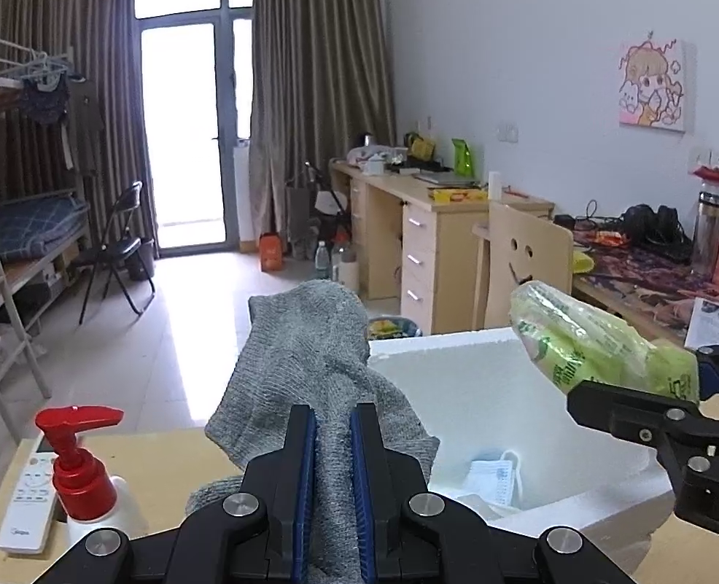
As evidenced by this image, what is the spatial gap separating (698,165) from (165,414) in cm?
207.5

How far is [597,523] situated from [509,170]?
2.153 m

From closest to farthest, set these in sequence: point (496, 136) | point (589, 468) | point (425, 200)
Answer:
point (589, 468), point (425, 200), point (496, 136)

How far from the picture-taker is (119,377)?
184.2 cm

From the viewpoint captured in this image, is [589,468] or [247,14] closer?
[589,468]

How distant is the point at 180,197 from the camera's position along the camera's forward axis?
348.9 centimetres

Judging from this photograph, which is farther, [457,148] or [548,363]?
[457,148]

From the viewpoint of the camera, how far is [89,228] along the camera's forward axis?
304.5 centimetres

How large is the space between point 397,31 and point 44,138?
2947 mm

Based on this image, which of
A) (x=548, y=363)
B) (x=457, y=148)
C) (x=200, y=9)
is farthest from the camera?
(x=200, y=9)

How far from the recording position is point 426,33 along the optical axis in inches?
105.09

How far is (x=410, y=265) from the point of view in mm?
2005

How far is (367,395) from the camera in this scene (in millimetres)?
135

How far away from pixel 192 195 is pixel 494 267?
2.991 metres

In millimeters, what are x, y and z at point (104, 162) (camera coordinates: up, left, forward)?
(1032, 1975, 3003)

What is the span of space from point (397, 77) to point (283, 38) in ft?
3.144

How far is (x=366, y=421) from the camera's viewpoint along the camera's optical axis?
4.37 inches

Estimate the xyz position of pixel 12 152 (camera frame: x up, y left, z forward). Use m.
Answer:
(1.178, 2.818, 2.734)

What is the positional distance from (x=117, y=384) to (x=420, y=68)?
273.2cm

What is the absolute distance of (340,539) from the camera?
0.097 meters

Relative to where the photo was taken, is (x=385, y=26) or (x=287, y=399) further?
(x=385, y=26)

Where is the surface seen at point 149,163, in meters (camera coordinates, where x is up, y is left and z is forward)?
(1.046, 1.678, 3.232)

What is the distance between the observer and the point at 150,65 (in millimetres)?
3032
